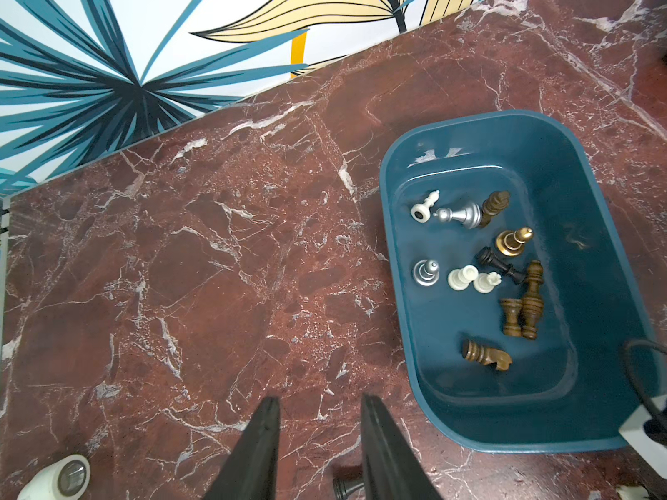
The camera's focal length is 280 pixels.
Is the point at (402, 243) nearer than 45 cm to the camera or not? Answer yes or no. Yes.
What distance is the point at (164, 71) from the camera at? 33.4 cm.
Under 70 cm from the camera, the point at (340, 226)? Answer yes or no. Yes.
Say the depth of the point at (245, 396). 28.1 cm.
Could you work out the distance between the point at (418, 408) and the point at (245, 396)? 16.8 cm.
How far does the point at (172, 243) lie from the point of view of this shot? 33.3 cm.
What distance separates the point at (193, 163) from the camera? 36.0 cm.
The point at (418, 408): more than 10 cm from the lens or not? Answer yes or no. Yes.
